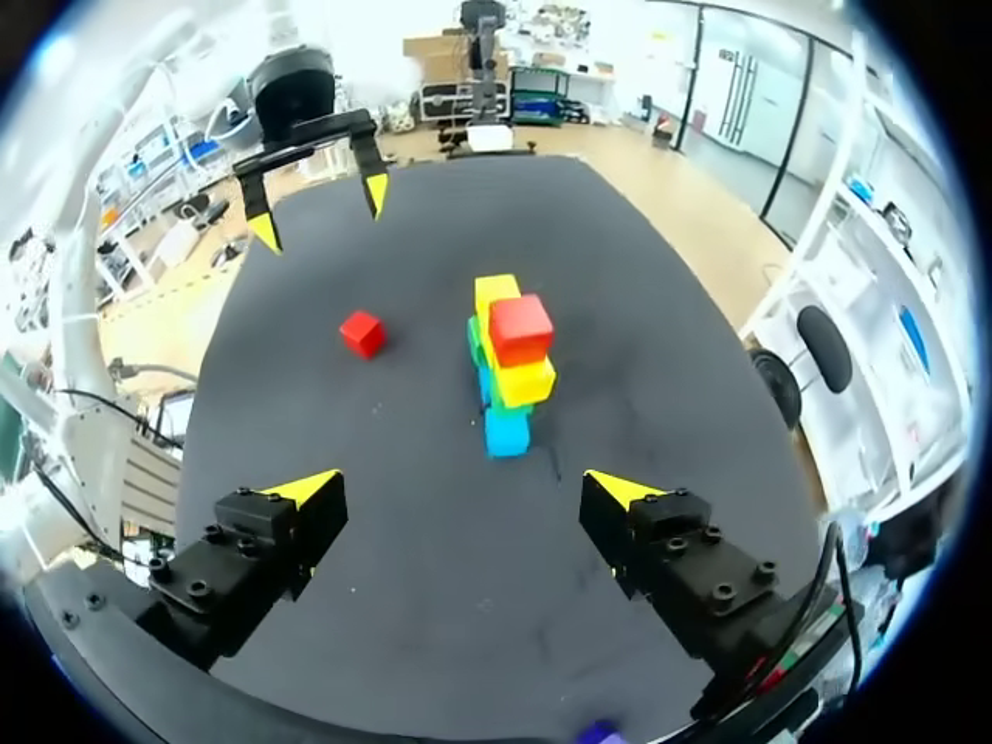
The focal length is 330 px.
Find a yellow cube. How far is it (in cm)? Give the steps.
Position in the image: (524, 386)
Opposite edges: (496, 382), (554, 382)
Size in the image = 554 - 496 = 58 px
Actual size ≈ 3.6 cm
Distance = focal length * actual size / size in the image = 330 * 3.6 / 58 = 20.5 cm
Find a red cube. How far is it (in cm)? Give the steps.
Position in the image: (521, 332)
Opposite edges: (514, 298), (527, 364)
Size in the image = sqrt((527 - 514)^2 + (364 - 298)^2) = 67 px
Actual size ≈ 3.9 cm
Distance = focal length * actual size / size in the image = 330 * 3.9 / 67 = 19.2 cm
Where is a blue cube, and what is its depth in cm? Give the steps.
Position in the image: (507, 427)
Opposite edges: (485, 432), (529, 432)
Size in the image = 529 - 485 = 44 px
Actual size ≈ 3.2 cm
Distance = focal length * actual size / size in the image = 330 * 3.2 / 44 = 24.0 cm
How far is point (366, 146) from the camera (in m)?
0.236
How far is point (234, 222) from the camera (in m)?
2.028
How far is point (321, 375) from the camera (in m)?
0.301
